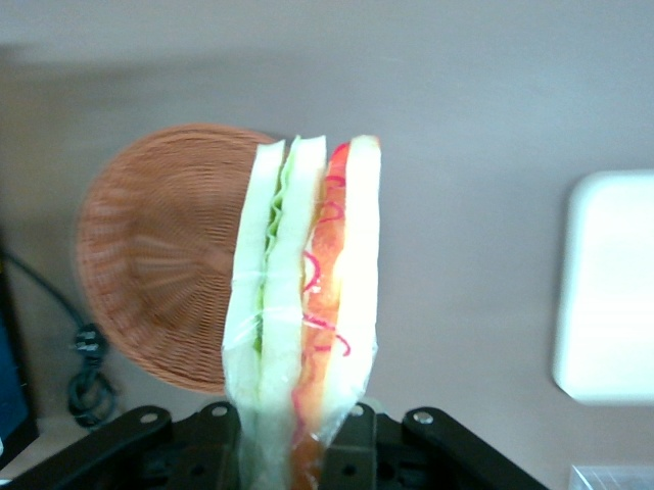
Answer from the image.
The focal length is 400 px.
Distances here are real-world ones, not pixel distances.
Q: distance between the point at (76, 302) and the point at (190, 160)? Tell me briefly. Close to 24.1 cm.
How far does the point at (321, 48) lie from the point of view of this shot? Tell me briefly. The depth is 41.2 cm.
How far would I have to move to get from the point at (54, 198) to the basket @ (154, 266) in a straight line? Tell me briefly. 14.2 cm or so.
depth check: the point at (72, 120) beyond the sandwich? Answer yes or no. Yes.
